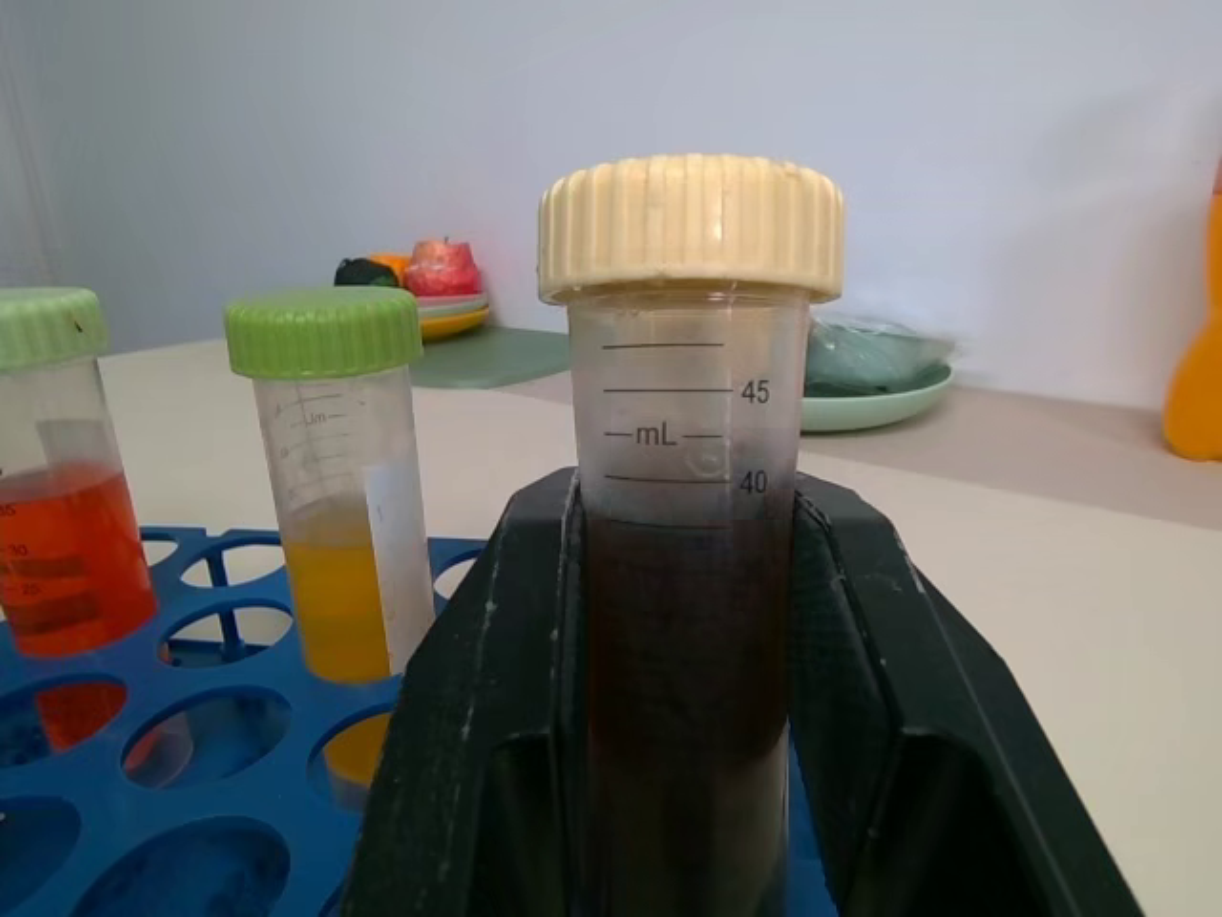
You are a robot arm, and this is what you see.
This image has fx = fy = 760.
- Of left or right, which half of the picture lacks the green cap @ (329, 333)?
- Right.
- Trimming one side off the image so that the blue rack @ (249, 835) is cut out, which side goes, the left or right?
- Left.
- With the least rotation, the arm should get the green cap @ (329, 333) off the edge of the image. Should the camera yaw left or right?
- Right.
